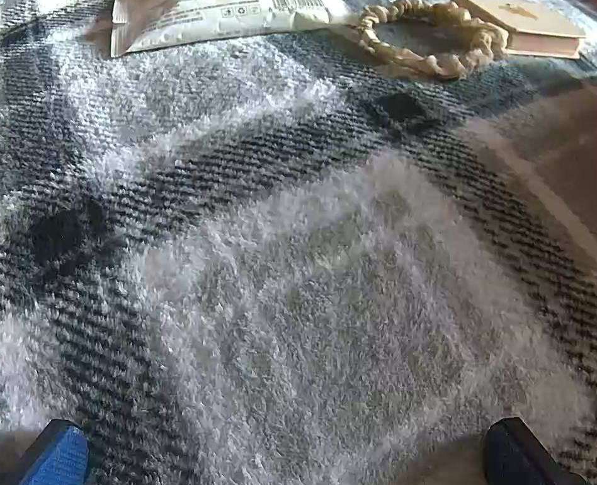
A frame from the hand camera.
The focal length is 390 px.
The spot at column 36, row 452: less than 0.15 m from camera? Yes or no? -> yes
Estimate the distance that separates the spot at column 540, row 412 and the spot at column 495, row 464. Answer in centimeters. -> Just about 2.9 cm.
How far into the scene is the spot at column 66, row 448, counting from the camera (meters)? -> Its depth is about 0.083 m.
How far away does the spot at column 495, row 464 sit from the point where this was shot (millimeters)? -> It's 92 mm away.
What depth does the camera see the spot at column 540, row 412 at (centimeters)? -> 10.7 cm, roughly.
